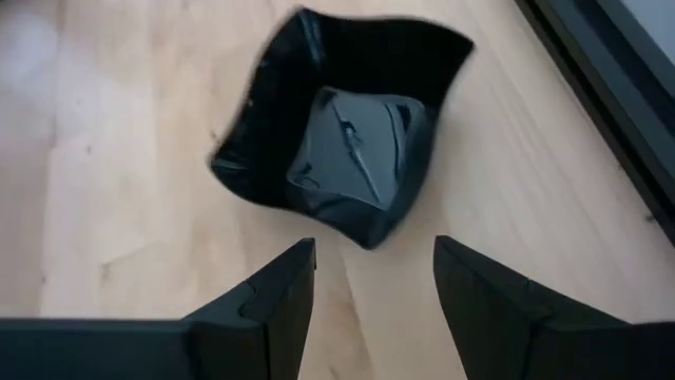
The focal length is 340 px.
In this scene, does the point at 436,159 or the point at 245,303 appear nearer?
the point at 245,303

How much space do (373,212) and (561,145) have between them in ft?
0.248

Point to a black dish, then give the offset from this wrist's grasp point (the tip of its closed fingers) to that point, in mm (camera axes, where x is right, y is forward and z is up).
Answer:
[340,125], offset (-10, 41, 48)

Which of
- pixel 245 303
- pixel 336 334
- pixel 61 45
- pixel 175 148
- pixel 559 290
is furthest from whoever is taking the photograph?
pixel 61 45

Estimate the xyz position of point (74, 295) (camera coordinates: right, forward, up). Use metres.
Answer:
(-0.151, 0.192, -0.059)

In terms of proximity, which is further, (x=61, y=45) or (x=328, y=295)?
(x=61, y=45)

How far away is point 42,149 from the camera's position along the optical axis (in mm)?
246

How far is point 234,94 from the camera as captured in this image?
194 mm

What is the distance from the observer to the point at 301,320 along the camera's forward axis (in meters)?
0.084

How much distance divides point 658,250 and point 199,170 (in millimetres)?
199

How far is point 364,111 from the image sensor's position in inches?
5.83

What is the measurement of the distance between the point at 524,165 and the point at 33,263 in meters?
0.283

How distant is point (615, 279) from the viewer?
11.0 centimetres

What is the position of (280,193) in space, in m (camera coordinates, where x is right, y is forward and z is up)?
(-0.025, 0.145, -0.001)

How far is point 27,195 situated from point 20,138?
57 millimetres

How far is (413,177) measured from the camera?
0.450ft

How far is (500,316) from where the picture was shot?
0.225ft

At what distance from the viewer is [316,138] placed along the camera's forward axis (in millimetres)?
152
